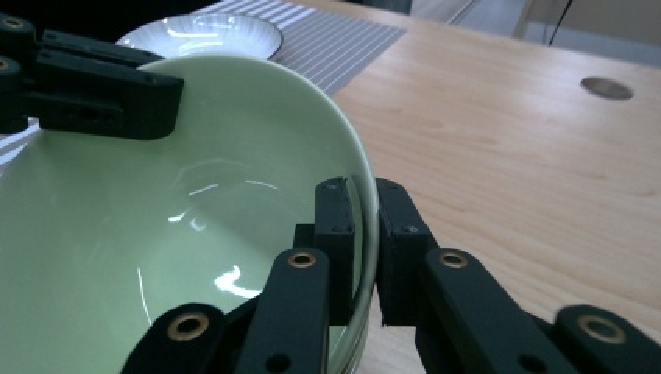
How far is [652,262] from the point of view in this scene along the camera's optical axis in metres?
0.22

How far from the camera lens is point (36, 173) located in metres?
0.10

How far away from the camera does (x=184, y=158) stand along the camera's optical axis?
0.439ft

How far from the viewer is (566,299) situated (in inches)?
7.80

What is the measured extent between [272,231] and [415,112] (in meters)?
0.23

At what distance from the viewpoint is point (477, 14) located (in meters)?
2.33

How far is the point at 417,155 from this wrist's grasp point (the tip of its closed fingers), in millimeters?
188

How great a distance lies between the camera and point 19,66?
0.315 ft

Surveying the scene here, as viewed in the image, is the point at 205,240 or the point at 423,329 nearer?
the point at 423,329

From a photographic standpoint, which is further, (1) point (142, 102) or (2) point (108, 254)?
(2) point (108, 254)

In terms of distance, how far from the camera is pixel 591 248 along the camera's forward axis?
0.22 meters

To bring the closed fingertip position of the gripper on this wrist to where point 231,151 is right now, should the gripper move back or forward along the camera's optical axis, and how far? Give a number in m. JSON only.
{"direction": "forward", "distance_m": 0.025}

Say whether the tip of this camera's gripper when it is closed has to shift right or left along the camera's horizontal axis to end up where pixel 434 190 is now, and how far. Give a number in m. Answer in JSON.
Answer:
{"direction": "right", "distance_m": 0.071}

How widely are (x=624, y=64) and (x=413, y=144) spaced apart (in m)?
0.32

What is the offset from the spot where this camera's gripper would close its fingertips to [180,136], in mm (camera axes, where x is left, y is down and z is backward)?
(65, -28, -14)

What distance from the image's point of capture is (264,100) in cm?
11.3

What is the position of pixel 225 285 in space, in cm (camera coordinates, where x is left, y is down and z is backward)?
(4.5, 4.2, -14.5)

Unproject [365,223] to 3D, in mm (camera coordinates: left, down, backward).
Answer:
(-9, 9, -84)

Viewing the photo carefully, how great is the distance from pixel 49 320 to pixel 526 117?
0.37 metres

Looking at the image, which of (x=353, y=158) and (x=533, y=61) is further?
(x=533, y=61)

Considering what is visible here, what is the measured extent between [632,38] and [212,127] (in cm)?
165.2

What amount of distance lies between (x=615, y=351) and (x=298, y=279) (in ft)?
0.16

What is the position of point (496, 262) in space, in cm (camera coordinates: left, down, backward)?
(-10.7, 4.8, -21.4)

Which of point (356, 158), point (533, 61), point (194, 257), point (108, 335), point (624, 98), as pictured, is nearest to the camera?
point (356, 158)

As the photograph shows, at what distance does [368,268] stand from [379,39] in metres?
0.43

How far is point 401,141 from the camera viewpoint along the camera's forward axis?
298 millimetres

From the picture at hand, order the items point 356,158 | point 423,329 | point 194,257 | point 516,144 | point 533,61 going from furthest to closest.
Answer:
point 533,61 → point 516,144 → point 194,257 → point 356,158 → point 423,329
